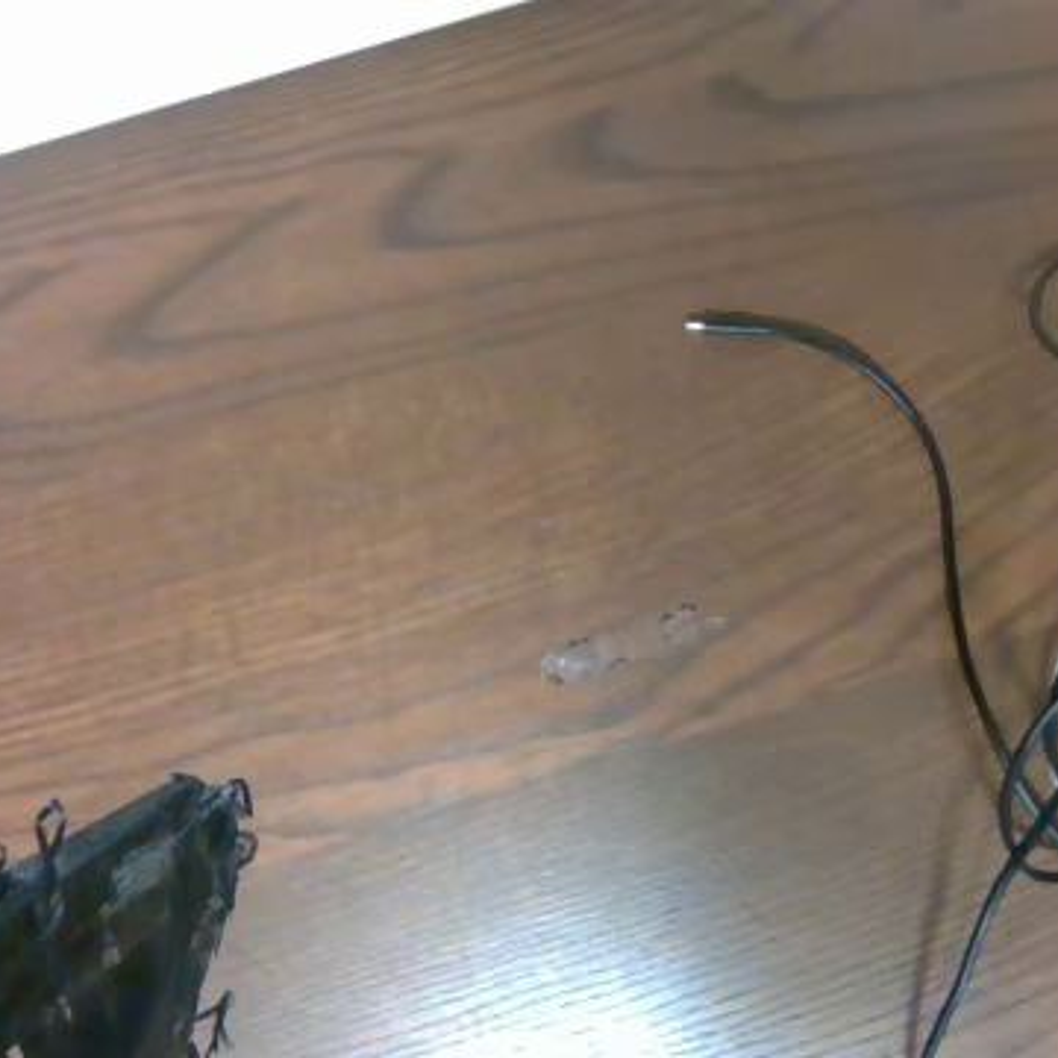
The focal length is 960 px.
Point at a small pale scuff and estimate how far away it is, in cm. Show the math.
Position in the image: (665, 633)
Edges: (540, 669), (721, 617)
Apparent size = √((721 − 540)² + (669 − 617)²) = 188 px
Actual size ≈ 8.2 cm
Depth = focal length × actual size / apparent size = 960 × 8.2 / 188 = 41.9 cm
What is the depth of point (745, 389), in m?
0.43
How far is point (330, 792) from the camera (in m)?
0.41
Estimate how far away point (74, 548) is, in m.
0.43
